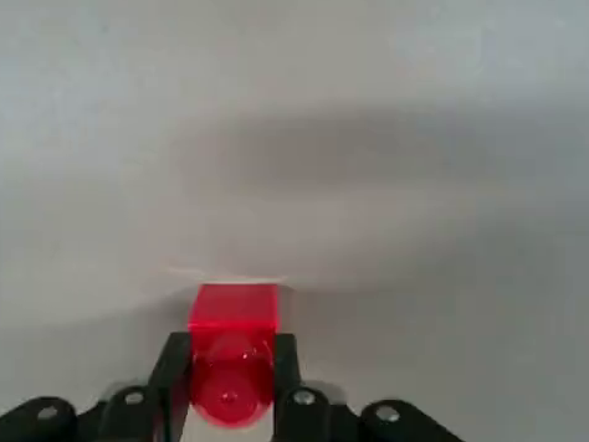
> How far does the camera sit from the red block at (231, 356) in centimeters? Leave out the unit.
14
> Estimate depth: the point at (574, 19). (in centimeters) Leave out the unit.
19
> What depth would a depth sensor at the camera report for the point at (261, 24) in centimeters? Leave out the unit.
17
